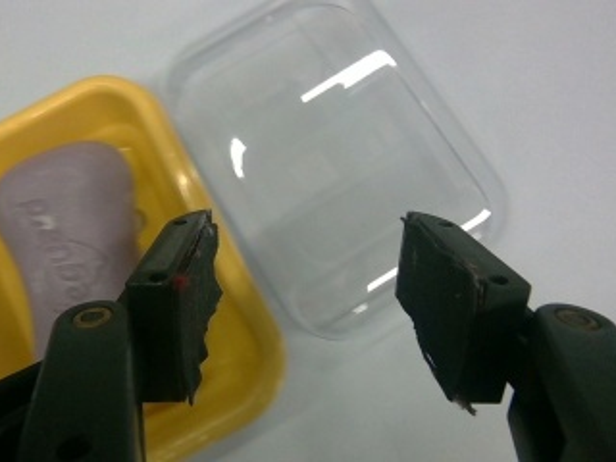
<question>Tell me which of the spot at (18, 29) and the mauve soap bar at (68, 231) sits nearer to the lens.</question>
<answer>The mauve soap bar at (68, 231) is nearer.</answer>
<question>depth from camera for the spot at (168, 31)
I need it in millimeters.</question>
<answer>About 180 mm.</answer>
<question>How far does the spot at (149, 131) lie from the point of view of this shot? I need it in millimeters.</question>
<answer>It's roughly 140 mm from the lens.</answer>
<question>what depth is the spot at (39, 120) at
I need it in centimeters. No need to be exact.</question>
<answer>Looks like 14 cm.</answer>
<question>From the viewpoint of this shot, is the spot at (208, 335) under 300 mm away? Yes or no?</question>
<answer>yes</answer>
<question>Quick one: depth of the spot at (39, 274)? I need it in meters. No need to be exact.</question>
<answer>The spot at (39, 274) sits about 0.12 m away.</answer>
